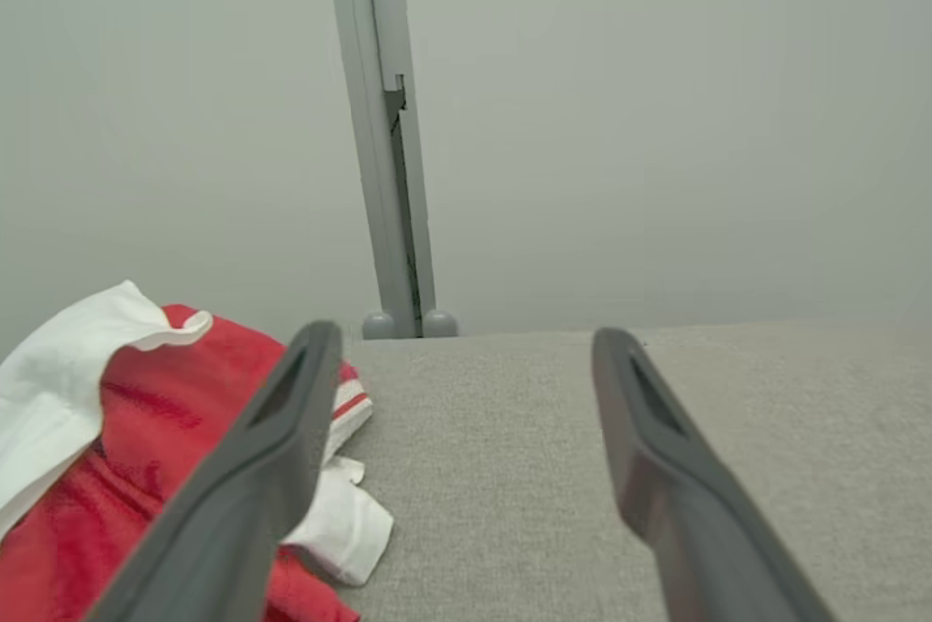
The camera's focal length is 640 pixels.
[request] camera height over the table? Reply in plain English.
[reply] The camera is 195 millimeters above the table.
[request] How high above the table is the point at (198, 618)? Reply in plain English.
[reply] Measured up from the table, the point at (198, 618) is at 146 millimeters.
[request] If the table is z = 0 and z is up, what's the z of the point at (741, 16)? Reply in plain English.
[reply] Measured up from the table, the point at (741, 16) is at 179 millimeters.
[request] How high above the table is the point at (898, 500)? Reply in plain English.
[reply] Measured up from the table, the point at (898, 500) is at 0 millimeters.
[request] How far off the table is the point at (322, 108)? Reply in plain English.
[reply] The point at (322, 108) is 117 millimeters above the table.
